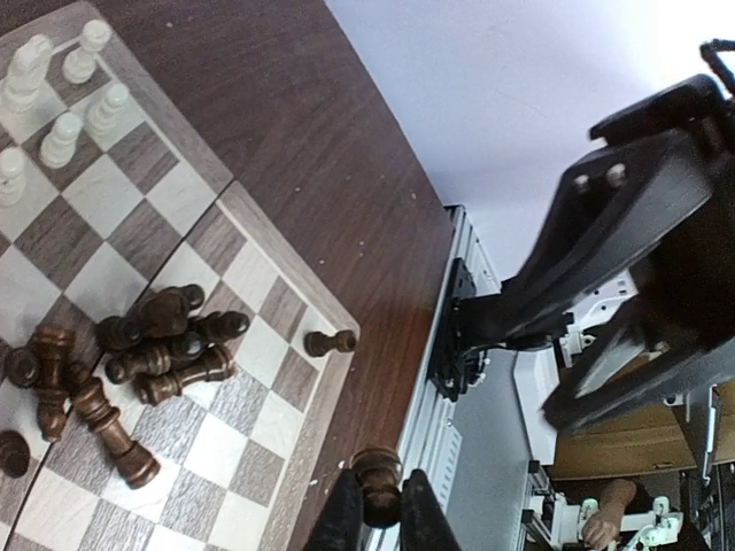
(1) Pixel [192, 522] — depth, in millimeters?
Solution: 145 millimeters
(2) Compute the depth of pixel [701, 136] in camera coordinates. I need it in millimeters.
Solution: 79 millimeters
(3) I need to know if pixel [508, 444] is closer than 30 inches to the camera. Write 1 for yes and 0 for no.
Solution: 1
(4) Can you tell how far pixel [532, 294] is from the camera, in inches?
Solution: 4.0 inches
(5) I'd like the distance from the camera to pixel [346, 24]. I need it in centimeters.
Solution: 42.4 centimeters
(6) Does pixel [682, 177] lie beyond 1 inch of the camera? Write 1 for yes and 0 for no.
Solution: 1
